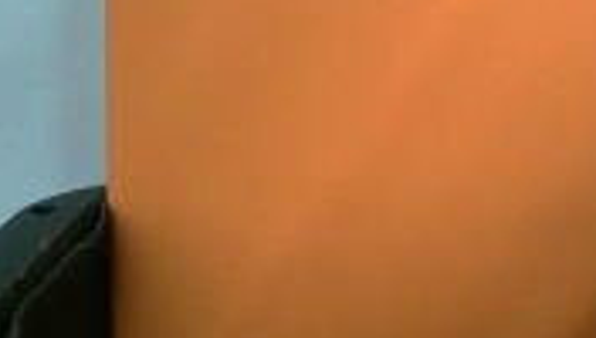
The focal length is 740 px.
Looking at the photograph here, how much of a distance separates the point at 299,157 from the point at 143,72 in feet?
0.06

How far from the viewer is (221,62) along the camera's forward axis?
0.273ft

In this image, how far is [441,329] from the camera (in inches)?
3.27

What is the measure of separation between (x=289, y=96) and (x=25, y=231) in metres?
0.03

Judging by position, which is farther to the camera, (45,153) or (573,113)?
(45,153)

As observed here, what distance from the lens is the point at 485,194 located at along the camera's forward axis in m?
0.08

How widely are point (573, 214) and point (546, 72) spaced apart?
1.6 cm

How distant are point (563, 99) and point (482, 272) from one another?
0.02 m

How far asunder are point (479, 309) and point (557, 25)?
1.30 inches

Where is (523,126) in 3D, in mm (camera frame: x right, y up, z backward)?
(25, 5, -81)

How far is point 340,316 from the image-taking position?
3.30 inches

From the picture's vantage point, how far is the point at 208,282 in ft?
0.28

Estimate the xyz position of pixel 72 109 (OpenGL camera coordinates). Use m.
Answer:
(-0.032, 0.008, -0.110)

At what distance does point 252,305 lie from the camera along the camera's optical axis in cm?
8.5

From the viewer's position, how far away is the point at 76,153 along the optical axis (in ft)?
0.36

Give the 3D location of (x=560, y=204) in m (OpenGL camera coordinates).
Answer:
(0.030, -0.004, -0.081)

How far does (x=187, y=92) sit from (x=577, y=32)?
44 millimetres

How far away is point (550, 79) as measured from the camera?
0.08 metres

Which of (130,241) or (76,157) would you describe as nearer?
(130,241)

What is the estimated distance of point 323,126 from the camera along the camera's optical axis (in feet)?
0.27

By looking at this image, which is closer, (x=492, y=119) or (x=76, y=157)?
(x=492, y=119)
